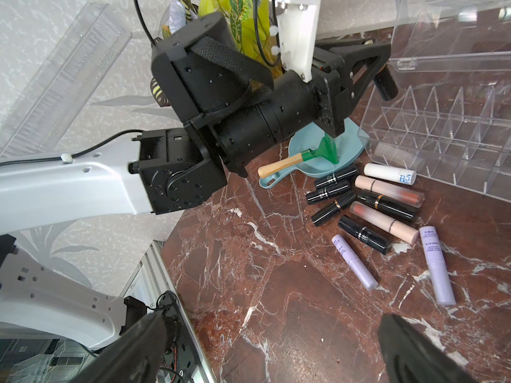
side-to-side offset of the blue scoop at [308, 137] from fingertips Right: 76 millimetres.
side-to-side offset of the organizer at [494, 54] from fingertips Right: 224 millimetres.
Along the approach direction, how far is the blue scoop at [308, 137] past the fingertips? 412 millimetres.
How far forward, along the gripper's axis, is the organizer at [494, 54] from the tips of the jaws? 202 millimetres.
